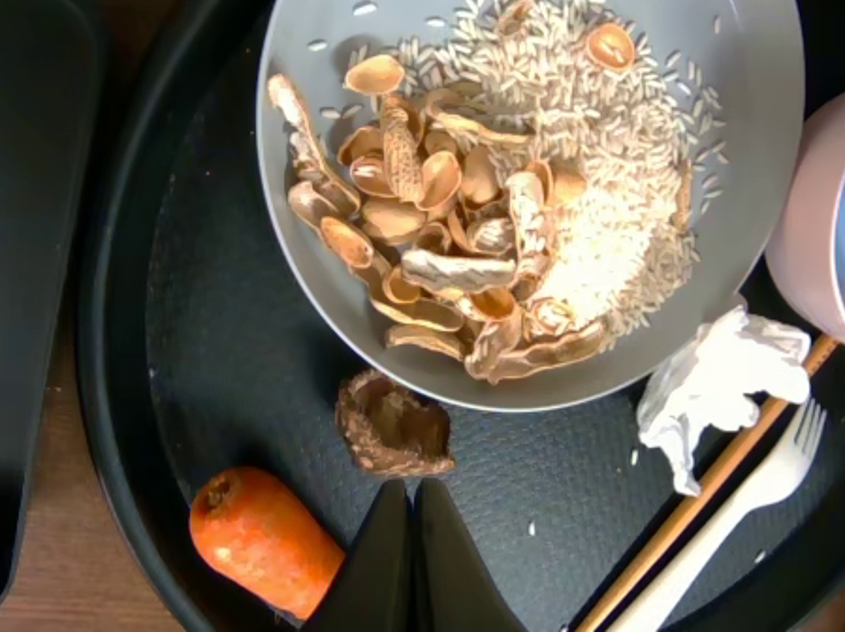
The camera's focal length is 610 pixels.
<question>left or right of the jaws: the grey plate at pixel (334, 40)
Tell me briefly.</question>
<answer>Left, judging by the image.</answer>
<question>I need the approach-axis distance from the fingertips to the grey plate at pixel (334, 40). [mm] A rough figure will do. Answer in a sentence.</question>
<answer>I'd say 129 mm.</answer>
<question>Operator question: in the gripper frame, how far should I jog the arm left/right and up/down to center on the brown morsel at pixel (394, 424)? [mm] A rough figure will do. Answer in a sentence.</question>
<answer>Go 8 mm left and 59 mm down.</answer>
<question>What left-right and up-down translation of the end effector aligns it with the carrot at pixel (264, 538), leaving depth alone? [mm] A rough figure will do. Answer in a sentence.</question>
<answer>Go 47 mm left and 78 mm down.</answer>
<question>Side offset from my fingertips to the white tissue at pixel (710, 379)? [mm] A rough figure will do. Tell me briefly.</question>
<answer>Probably 103 mm right.</answer>
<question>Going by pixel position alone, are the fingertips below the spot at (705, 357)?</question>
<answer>Yes.</answer>
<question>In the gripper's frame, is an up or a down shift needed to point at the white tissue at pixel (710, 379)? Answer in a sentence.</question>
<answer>The gripper should go down.</answer>
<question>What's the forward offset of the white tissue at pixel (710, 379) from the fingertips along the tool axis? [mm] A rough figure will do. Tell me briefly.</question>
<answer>Looks like 109 mm.</answer>
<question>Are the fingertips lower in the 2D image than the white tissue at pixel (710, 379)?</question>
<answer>Yes.</answer>
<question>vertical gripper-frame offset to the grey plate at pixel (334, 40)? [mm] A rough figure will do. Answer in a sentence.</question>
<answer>Jog 60 mm up.</answer>
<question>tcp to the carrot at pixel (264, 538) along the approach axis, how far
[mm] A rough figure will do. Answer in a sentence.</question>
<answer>I'd say 65 mm.</answer>
